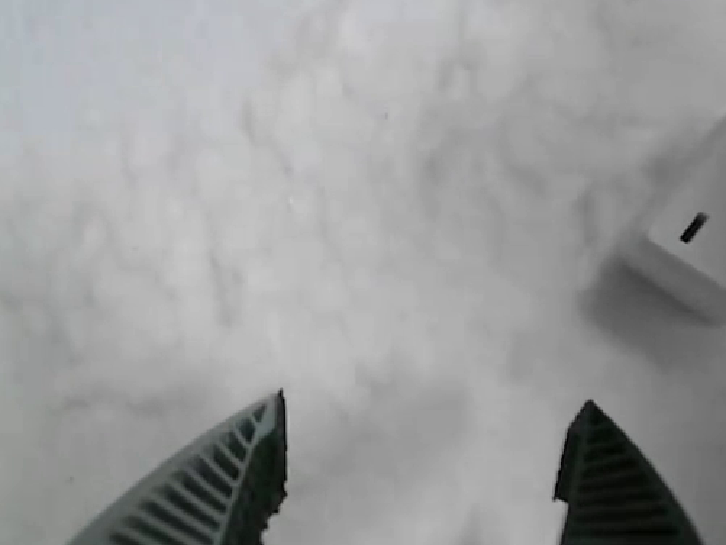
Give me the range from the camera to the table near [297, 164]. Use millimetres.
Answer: 157 mm.
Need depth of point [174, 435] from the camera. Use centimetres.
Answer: 15.1 cm.
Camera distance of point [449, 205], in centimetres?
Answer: 15.1 cm.
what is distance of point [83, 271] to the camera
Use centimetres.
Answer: 16.1 cm.
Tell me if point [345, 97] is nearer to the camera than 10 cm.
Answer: Nope.
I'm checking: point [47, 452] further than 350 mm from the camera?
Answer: Nope.
